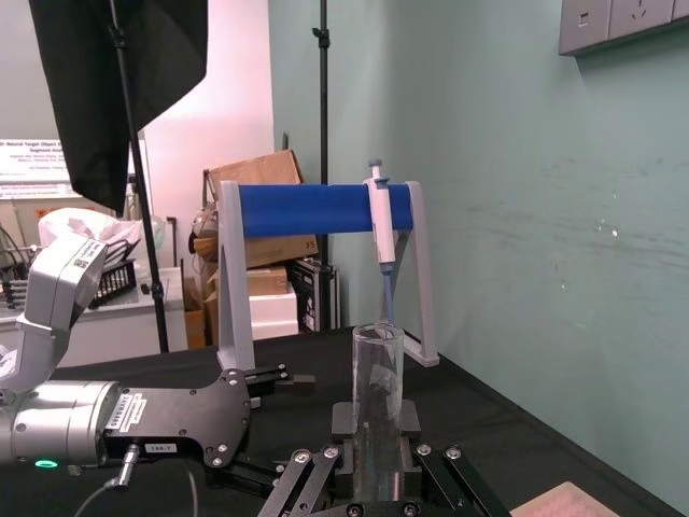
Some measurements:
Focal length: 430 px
Point 659,436 has a depth from the camera of 65.6 centimeters.
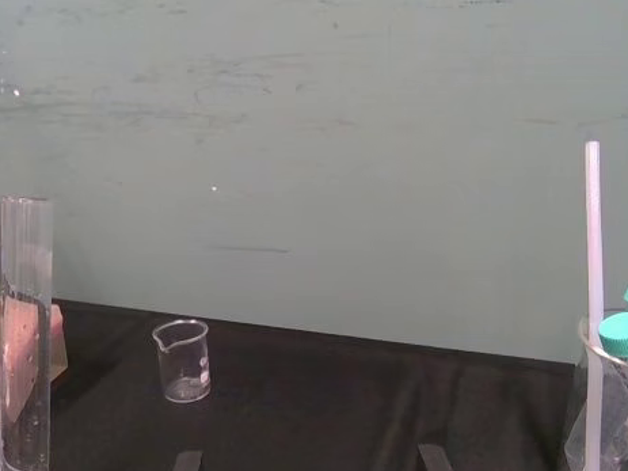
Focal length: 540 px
Point 394,136 has a depth from the camera of 68.9 centimeters.
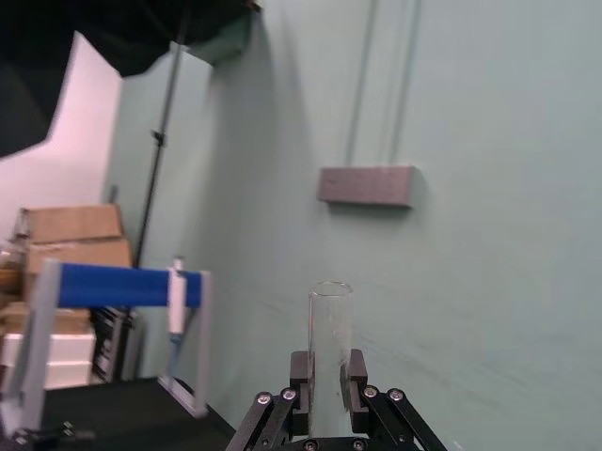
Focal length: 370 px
Point 134,226 has a depth from the camera of 197.3 centimeters.
